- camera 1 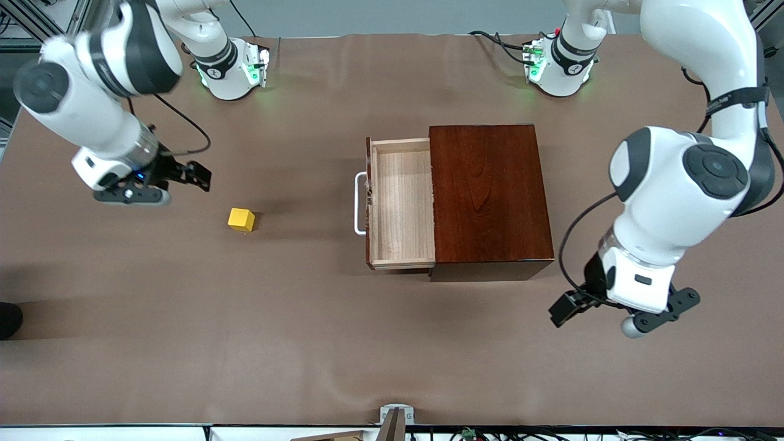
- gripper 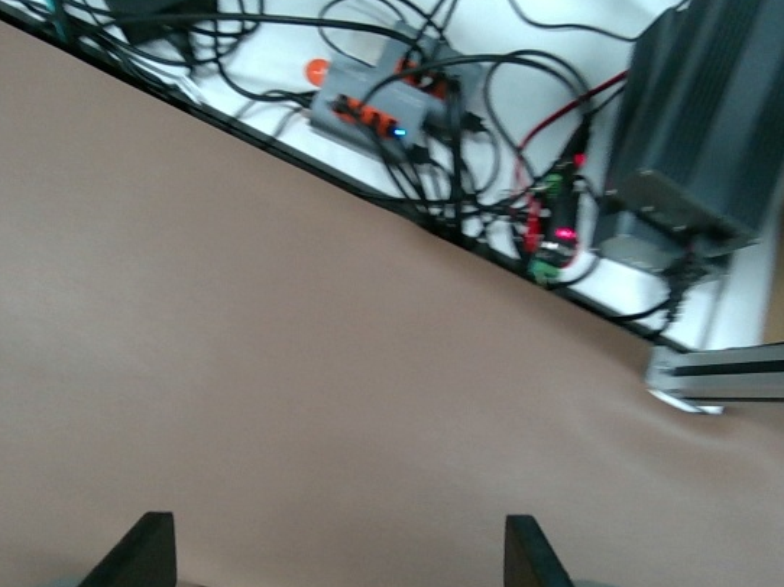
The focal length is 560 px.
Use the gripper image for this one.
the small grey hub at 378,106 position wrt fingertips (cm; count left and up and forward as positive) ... -1, 23, 35
